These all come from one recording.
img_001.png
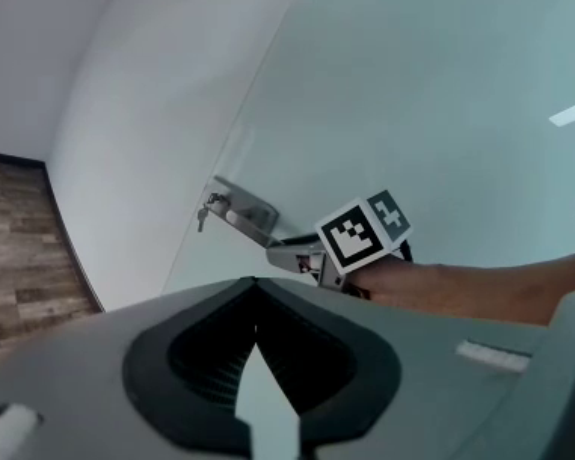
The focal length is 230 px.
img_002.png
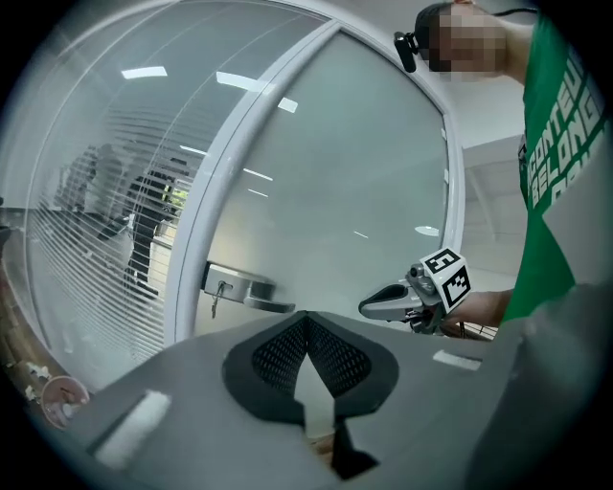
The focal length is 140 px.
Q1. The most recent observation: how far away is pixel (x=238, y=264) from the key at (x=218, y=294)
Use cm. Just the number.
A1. 8.8

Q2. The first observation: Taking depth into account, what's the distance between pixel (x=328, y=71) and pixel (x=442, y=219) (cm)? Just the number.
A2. 35.0

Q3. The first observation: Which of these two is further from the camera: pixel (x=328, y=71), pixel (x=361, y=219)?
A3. pixel (x=328, y=71)

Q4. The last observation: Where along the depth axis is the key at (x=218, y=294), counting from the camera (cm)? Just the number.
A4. 29.6

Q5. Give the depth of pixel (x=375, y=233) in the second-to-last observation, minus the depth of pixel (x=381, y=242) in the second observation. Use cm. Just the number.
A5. -20.8

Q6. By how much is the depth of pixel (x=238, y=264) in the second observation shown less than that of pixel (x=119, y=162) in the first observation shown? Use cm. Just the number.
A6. 46.7

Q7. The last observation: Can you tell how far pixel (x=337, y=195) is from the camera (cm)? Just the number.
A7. 38.0

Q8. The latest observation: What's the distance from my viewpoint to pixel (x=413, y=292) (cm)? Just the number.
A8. 20.5

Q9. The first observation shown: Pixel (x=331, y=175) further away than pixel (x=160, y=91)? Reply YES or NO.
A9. NO

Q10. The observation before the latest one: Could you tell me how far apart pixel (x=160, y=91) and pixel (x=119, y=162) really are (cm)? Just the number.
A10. 36.1

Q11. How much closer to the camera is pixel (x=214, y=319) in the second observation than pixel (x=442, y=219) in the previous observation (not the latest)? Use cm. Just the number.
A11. 4.9

